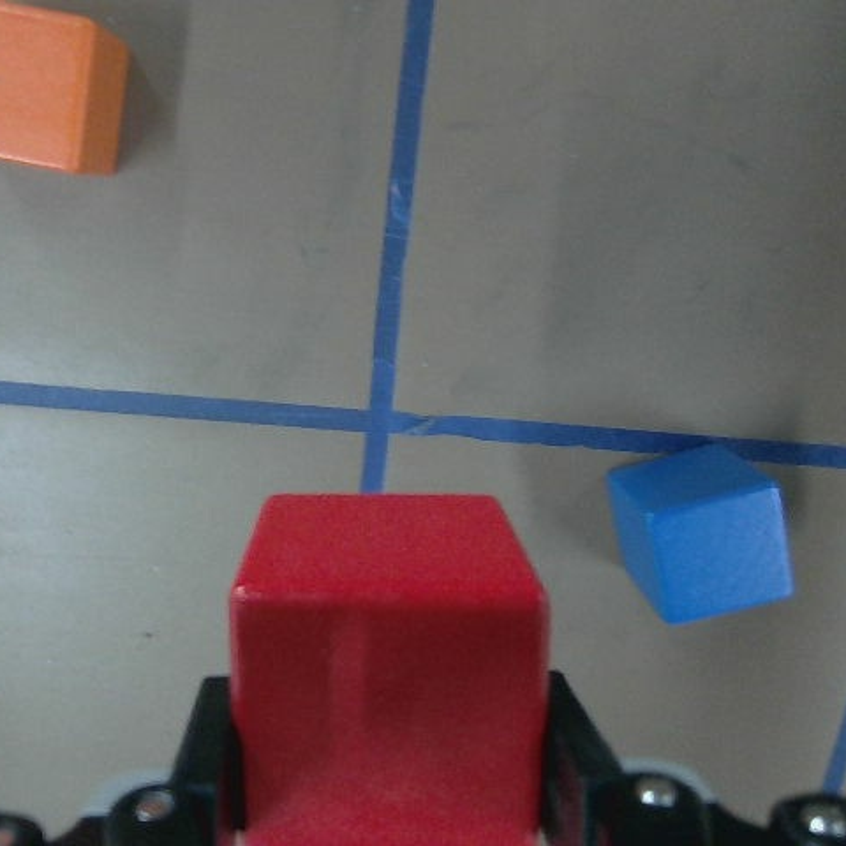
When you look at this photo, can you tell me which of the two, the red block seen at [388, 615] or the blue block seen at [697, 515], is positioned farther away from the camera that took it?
the blue block

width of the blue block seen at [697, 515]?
about 0.064 m

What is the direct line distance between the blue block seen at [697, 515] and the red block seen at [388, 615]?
about 0.217 m

